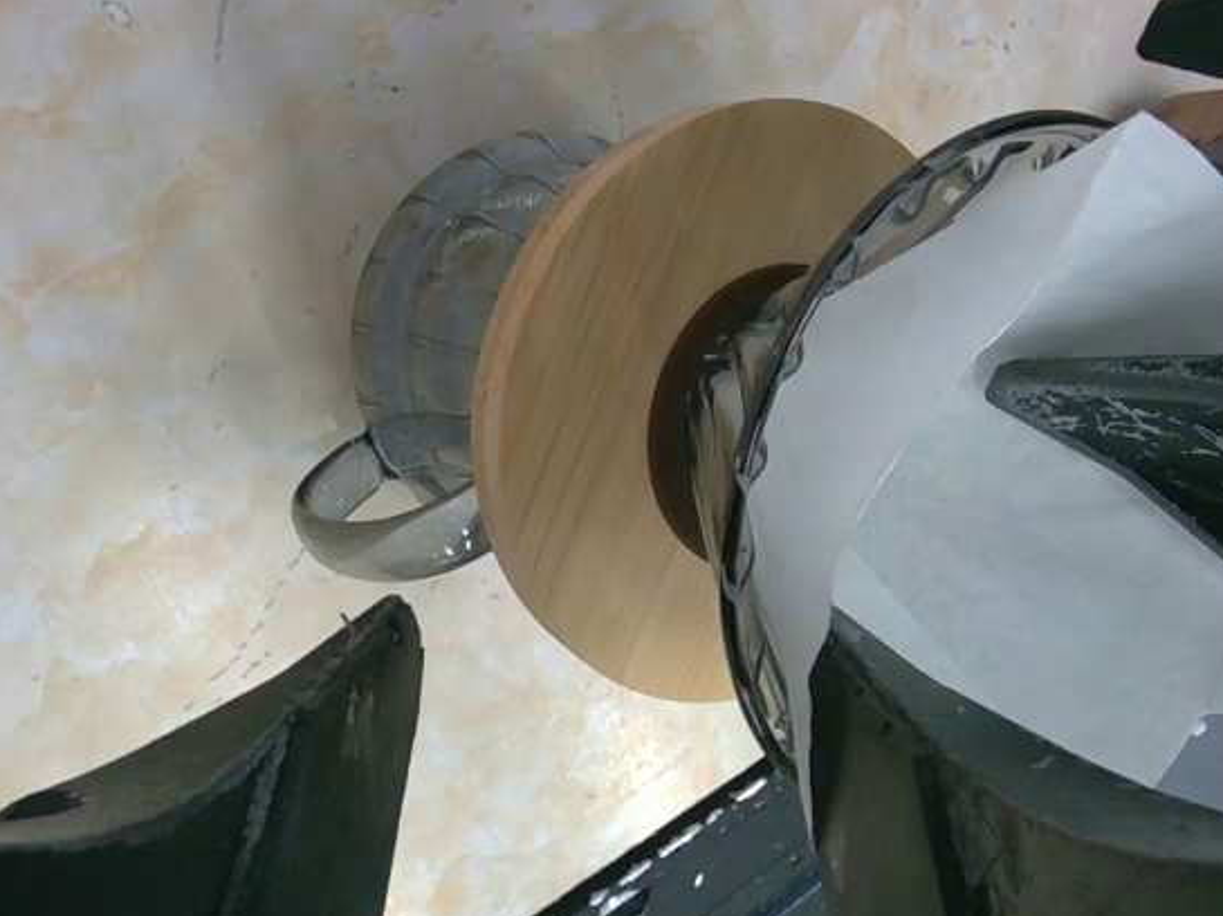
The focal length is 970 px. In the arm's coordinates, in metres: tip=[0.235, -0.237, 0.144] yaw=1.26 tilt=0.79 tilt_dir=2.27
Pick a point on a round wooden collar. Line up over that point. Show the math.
Round wooden collar: at (723, 196)
Where the gripper would land: (525, 573)
Offset right in the picture ~ 0.036 m
Offset up in the picture ~ 0.066 m
Picture right, in the arm's axes = (cos(yaw), sin(yaw)) = (cos(1.26), sin(1.26)) = (0.306, 0.952)
Picture up, in the arm's axes = (-sin(yaw), cos(yaw)) = (-0.952, 0.306)
Move = offset right * picture right + offset up * picture up = 0.036 * (0.306, 0.952) + 0.066 * (-0.952, 0.306) = (-0.052, 0.054) m
Goal = tip + move = (0.235, -0.237) + (-0.052, 0.054) = (0.183, -0.183) m
Length of the move = sqrt((-0.052)**2 + 0.054**2) = 0.075 m
Lined up before moving (within 0.02 m)? 0.075 >= 0.02, so no
